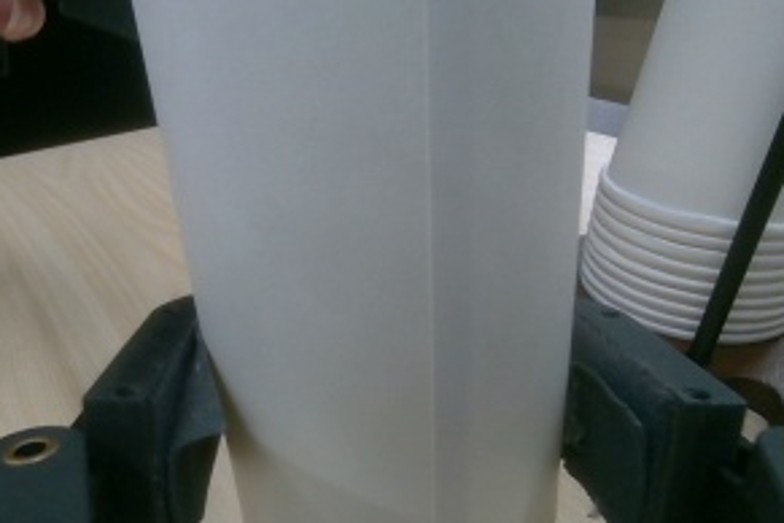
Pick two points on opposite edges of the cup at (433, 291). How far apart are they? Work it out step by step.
Physical size ≈ 4.4 cm
Edge pixels: (195, 291), (572, 291)
Size in pixels = 572 − 195 = 377 px
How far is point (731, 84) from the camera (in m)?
0.166
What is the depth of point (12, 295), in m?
0.271
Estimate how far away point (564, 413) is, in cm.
7.7
